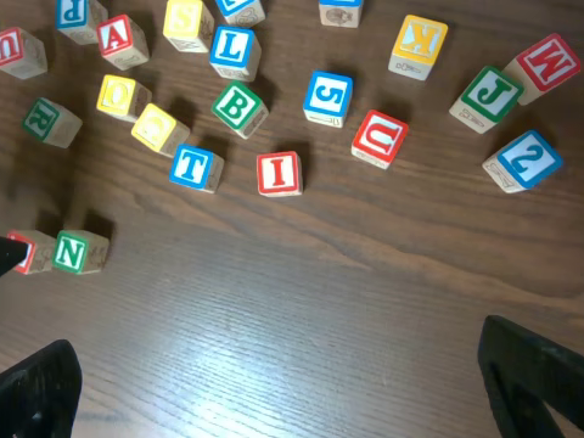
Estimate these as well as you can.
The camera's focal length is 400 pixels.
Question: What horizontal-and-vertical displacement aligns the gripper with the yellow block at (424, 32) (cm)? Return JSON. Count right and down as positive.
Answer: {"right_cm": 10.9, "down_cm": -7.5}

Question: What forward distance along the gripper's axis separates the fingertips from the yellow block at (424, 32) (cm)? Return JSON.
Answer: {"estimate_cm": 23.0}

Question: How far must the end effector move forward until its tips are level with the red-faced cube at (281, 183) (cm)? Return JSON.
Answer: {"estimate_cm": 20.1}

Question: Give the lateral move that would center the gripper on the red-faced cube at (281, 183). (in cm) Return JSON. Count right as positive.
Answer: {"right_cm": 1.1}

